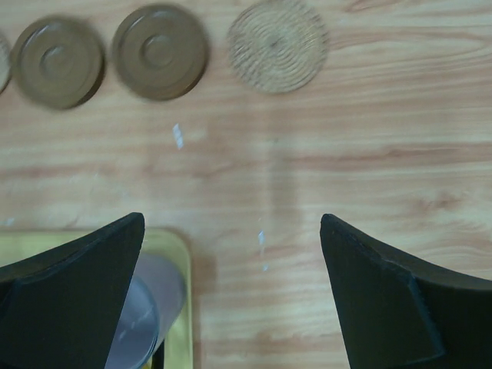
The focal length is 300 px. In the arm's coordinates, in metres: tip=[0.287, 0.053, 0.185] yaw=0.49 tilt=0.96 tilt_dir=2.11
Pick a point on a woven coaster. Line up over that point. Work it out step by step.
Woven coaster: pixel (279, 36)
Going straight down, the gripper lands at: (250, 215)
Offset right in the image ≈ 0.033 m
Offset up in the image ≈ 0.196 m
Image right, in the arm's axes = (cos(yaw), sin(yaw)) = (cos(0.49), sin(0.49)) = (0.882, 0.471)
Image up, in the arm's axes = (-sin(yaw), cos(yaw)) = (-0.471, 0.882)
Move = offset right × image right + offset up × image up = 0.033 × (0.882, 0.471) + 0.196 × (-0.471, 0.882) = (-0.063, 0.188) m
Target = tip + move = (0.287, 0.053) + (-0.063, 0.188) = (0.224, 0.241) m
Length of the move = √((-0.063)² + 0.188²) = 0.198 m
Lined up before moving (within 0.02 m)? 0.198 ≥ 0.02, so no
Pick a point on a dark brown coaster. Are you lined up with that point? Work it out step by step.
Dark brown coaster: pixel (159, 41)
Going straight down, the gripper lands at: (250, 215)
Offset right in the image ≈ -0.100 m
Offset up in the image ≈ 0.193 m
Image right, in the arm's axes = (cos(yaw), sin(yaw)) = (cos(0.49), sin(0.49)) = (0.882, 0.471)
Image up, in the arm's axes = (-sin(yaw), cos(yaw)) = (-0.471, 0.882)
Move = offset right × image right + offset up × image up = -0.100 × (0.882, 0.471) + 0.193 × (-0.471, 0.882) = (-0.179, 0.123) m
Target = tip + move = (0.287, 0.053) + (-0.179, 0.123) = (0.108, 0.176) m
Length of the move = √((-0.179)² + 0.123²) = 0.217 m
Lined up (within 0.02 m)? 0.217 ≥ 0.02, so no
